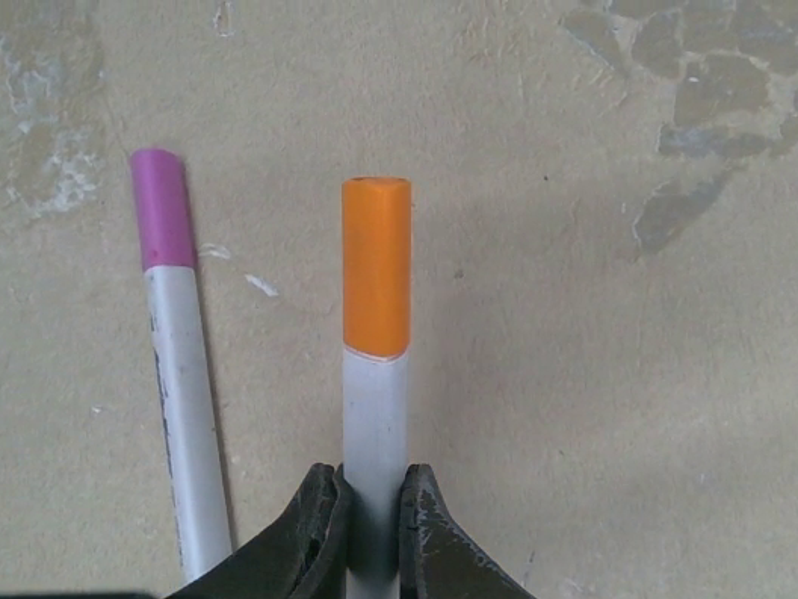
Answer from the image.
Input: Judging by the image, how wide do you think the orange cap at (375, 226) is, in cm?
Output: 1.2
